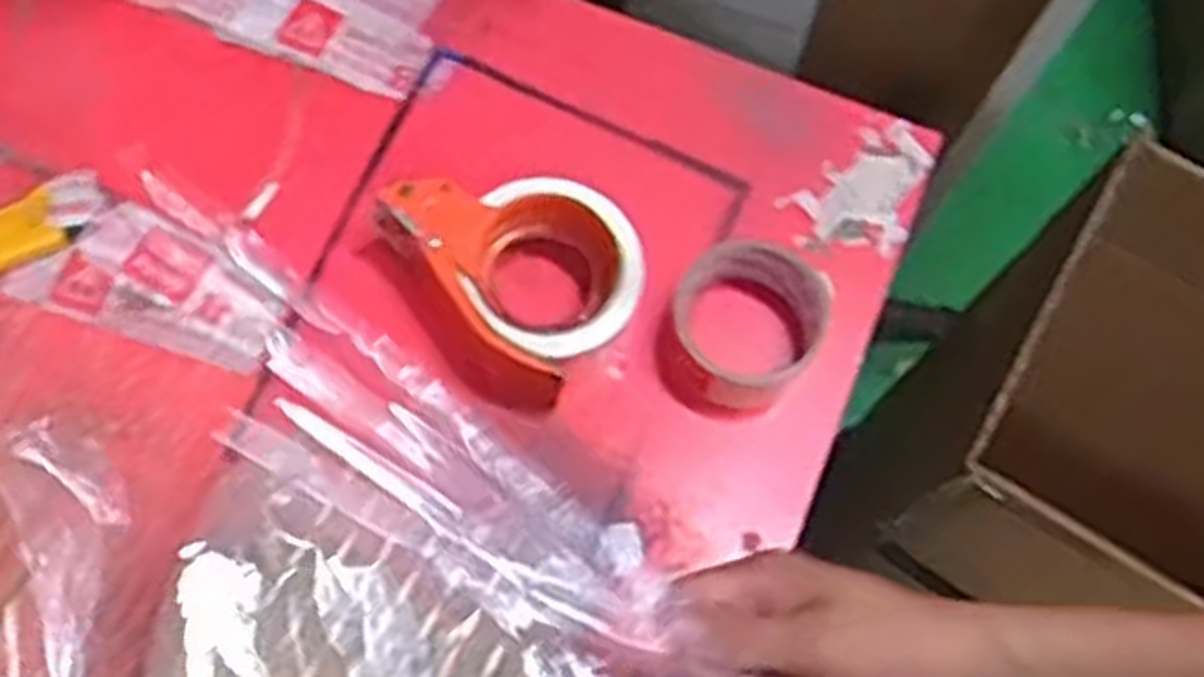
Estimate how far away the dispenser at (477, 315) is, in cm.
72.7
